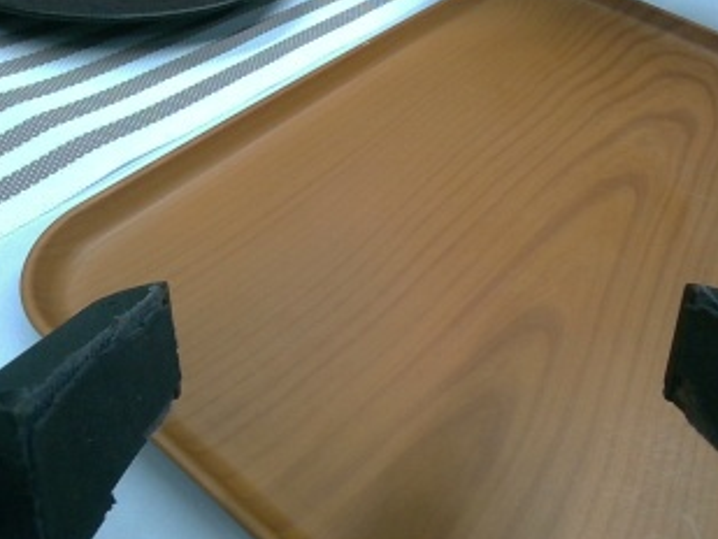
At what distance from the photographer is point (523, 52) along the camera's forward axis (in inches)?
11.09

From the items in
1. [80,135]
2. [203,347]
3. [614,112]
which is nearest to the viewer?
[203,347]

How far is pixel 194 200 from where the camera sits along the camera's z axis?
187 mm

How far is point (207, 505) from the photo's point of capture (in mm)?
128

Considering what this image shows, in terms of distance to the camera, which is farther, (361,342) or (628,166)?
(628,166)

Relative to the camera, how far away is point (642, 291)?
0.183 meters

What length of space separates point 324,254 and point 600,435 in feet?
0.344

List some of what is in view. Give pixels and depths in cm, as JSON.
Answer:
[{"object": "wooden tray", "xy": [489, 256], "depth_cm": 18.5}]

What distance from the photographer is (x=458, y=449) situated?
14.0cm

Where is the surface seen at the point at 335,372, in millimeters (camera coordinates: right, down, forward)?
(-7, 31, 151)

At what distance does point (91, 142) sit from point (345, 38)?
0.146 metres

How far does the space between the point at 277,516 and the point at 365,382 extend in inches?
1.71

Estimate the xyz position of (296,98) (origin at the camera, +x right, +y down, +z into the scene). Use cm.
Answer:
(-2.8, -7.6, 22.4)

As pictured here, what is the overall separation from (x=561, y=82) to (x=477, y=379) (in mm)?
190

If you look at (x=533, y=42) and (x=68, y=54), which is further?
(x=533, y=42)

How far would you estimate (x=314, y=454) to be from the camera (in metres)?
0.136

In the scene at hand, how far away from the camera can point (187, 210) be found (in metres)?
0.184

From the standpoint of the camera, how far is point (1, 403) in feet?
0.179
